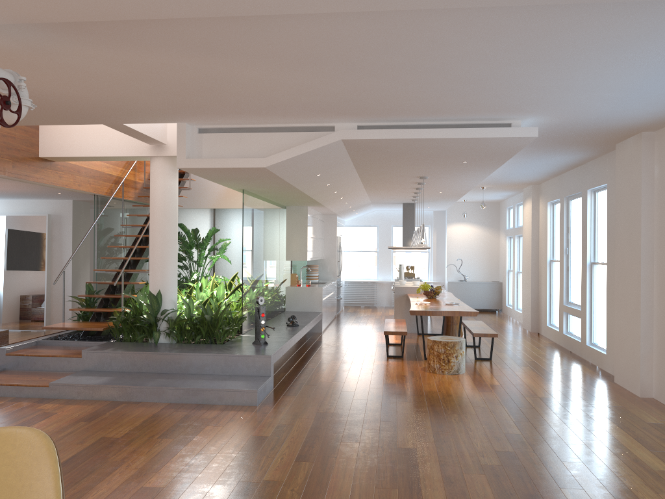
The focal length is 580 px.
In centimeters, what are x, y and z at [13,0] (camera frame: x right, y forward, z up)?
(-148, 268, 116)

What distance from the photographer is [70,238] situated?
10338mm

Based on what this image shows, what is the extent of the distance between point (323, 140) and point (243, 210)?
2379 millimetres

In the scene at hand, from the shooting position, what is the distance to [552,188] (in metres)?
9.62

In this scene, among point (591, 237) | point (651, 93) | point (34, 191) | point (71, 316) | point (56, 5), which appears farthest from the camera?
point (71, 316)

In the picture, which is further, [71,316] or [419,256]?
[419,256]

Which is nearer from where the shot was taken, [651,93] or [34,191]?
[651,93]

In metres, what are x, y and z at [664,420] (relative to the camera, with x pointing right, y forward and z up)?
(2.91, 5.06, -1.50)

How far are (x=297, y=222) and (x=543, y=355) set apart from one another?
15.4 feet

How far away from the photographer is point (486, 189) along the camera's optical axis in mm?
11398

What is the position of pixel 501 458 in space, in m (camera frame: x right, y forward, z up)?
(1.21, 4.11, -1.49)

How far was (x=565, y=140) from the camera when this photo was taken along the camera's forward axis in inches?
250

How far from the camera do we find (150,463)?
13.0ft

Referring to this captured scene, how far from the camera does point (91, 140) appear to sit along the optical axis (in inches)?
271

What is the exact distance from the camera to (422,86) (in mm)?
4300

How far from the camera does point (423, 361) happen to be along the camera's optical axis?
7.69m

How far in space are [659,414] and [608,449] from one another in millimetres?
1312

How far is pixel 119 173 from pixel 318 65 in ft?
20.0

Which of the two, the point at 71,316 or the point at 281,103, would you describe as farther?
the point at 71,316

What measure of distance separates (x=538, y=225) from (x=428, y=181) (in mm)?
3040

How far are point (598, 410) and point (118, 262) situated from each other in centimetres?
718

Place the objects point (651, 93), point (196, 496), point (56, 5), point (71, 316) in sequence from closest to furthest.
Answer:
1. point (56, 5)
2. point (196, 496)
3. point (651, 93)
4. point (71, 316)

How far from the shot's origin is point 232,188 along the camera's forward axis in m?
7.41
